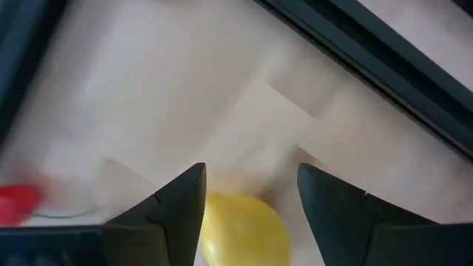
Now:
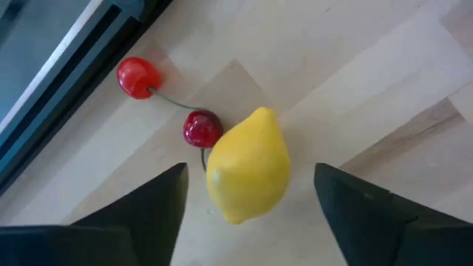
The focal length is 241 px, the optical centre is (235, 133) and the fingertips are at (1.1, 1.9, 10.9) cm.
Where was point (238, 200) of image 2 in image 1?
out of view
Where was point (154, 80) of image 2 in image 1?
[31, 203]
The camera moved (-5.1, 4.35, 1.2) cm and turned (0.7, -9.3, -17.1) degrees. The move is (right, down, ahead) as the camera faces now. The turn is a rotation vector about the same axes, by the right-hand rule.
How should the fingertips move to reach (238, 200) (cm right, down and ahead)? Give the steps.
Same point in image 1: out of view, so can't triangulate
Depth ≈ 11.4 cm
Right of the camera = (x − centre x) × depth ÷ focal length = (238 − 235) × 11.4 ÷ 241 = 0.1 cm
Down from the camera = (y − centre y) × depth ÷ focal length = (200 − 133) × 11.4 ÷ 241 = 3.2 cm
From the fingertips = (right, down, depth) − fingertips = (0.1, 3.2, 11.4) − (1.1, 1.9, 10.9) = (-1.0, 1.3, 0.5) cm
Would closing now pinch that exact spot? maybe
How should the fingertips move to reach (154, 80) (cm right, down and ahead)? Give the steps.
Same point in image 1: (31, 203)
Lens distortion: small
Corrected for the turn = (31, 203) rotated by (-0.7, 9.3, 17.1) degrees = (80, 147)
Shift in x = 80 − 154 = -74 px
Pixels from centre = 80 − 235 = -155 px
Depth = (focal length × move right − pixels from centre × move ahead) ÷ shift = (241 × (-5.1) − (-155) × 1.2) ÷ (-74) = (-1229.1 − (-186)) ÷ (-74) = -1043.1 ÷ (-74) = 14.1 cm
Right of the camera = (x − centre x) × depth ÷ focal length = (154 − 235) × 14.1 ÷ 241 = -4.7 cm
Down from the camera = (y − centre y) × depth ÷ focal length = (80 − 133) × 14.1 ÷ 241 = -3.1 cm
From the fingertips = (right, down, depth) − fingertips = (-4.7, -3.1, 14.1) − (1.1, 1.9, 10.9) = (-5.8, -5.0, 3.2) cm
Would closing now pinch that exact spot? no
